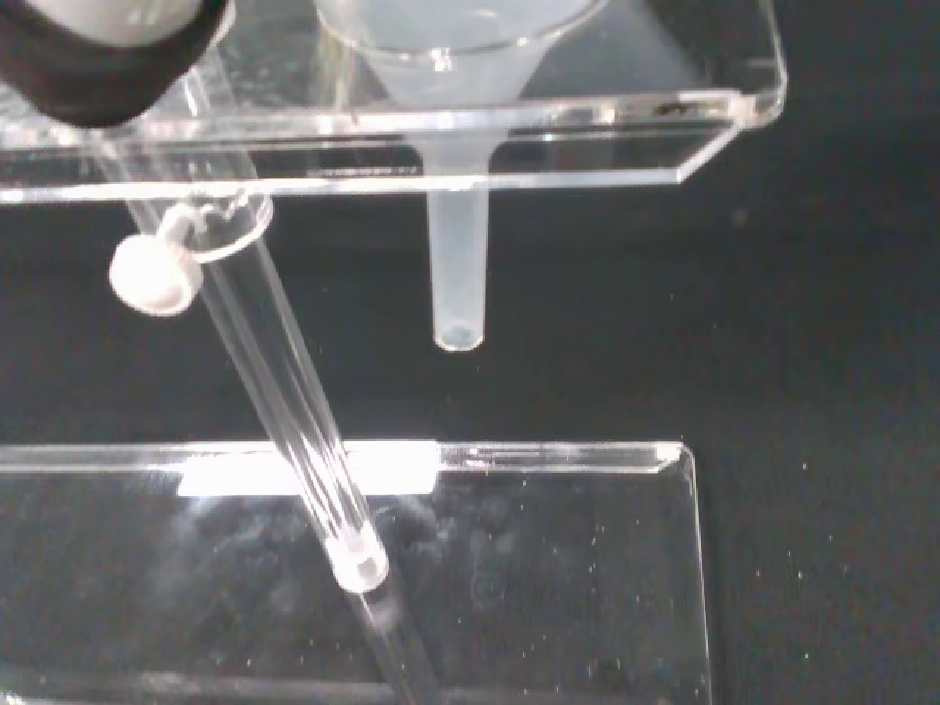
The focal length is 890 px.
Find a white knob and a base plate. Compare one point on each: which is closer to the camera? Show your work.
White knob: at (154, 275), depth ≈ 14.4 cm
Base plate: at (168, 579), depth ≈ 28.1 cm
Depths: 14.4 < 28.1
Closer: white knob
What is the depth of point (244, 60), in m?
0.128
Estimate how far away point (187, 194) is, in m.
0.124
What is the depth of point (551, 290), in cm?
35.3
